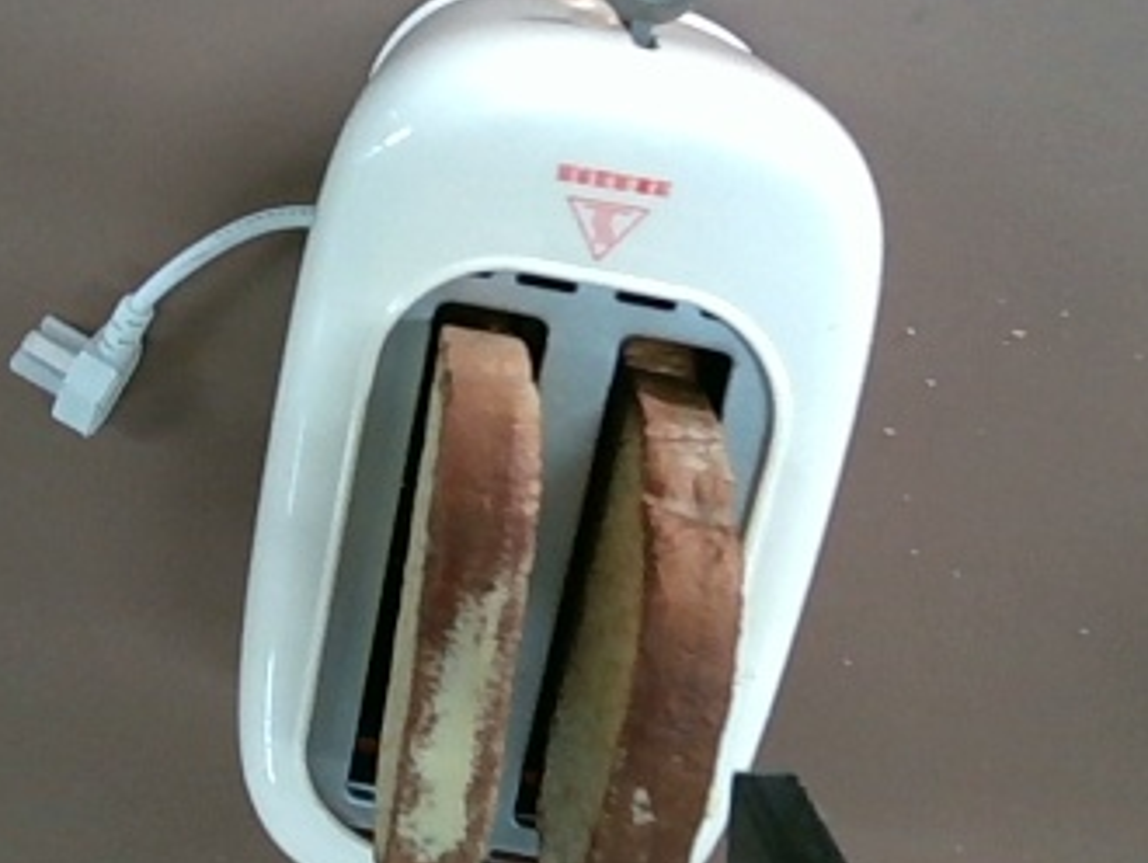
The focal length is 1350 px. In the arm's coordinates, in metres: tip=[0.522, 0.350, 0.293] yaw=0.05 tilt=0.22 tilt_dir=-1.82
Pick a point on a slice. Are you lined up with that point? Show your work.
Slice: pixel (474, 499)
Spot straight below the gripper: (415, 380)
Gap right in the picture ≈ 0.015 m
Gap up in the picture ≈ 0.006 m (measured in the arm's xy plane; from this camera angle, the point appears below the landing spot)
Picture right, in the arm's axes = (cos(yaw), sin(yaw)) = (cos(0.05), sin(0.05)) = (0.999, 0.050)
Picture up, in the arm's axes = (-sin(yaw), cos(yaw)) = (-0.050, 0.999)
Move = gap right × picture right + gap up × picture up = 0.015 × (0.999, 0.050) + 0.006 × (-0.050, 0.999) = (0.015, 0.007) m
Goal = tip + move = (0.522, 0.350) + (0.015, 0.007) = (0.537, 0.357) m
Distance to move = √(0.015² + 0.007²) = 0.017 m
Lined up (within 0.02 m)? 0.017 < 0.02, so yes
